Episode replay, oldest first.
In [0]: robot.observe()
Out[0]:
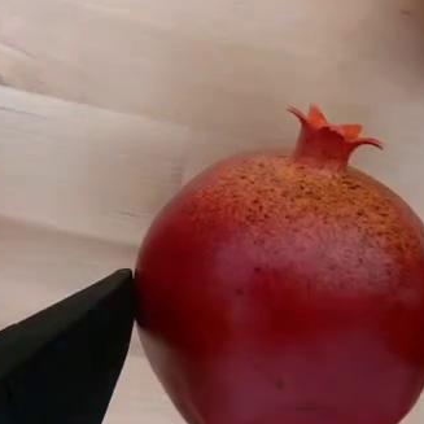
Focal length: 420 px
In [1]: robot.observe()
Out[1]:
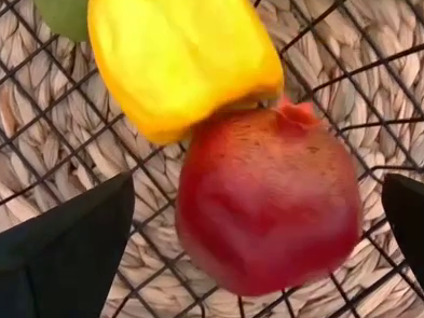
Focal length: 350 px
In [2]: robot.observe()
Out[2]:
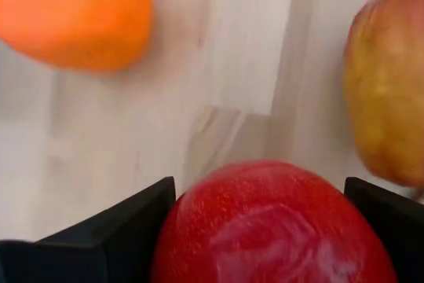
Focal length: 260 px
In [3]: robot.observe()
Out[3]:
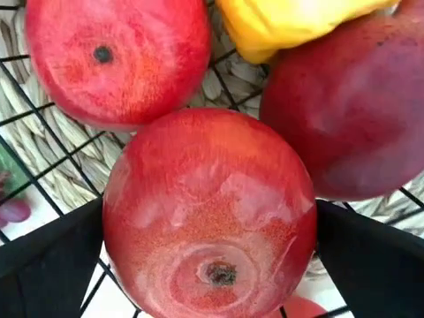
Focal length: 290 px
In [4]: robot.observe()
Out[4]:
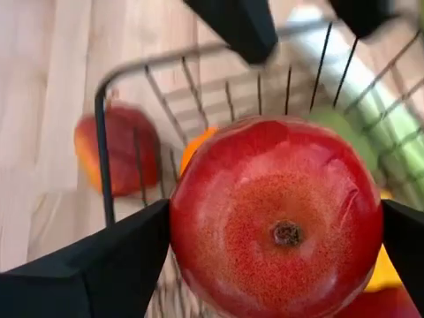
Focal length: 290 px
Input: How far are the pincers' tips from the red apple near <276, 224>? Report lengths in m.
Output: 0.03 m
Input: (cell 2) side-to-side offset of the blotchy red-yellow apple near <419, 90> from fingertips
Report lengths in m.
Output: 0.05 m right
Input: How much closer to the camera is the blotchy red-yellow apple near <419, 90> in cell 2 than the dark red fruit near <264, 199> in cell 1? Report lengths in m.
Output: 0.03 m
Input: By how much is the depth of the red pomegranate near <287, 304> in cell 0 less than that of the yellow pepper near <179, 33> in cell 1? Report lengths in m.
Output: 0.04 m
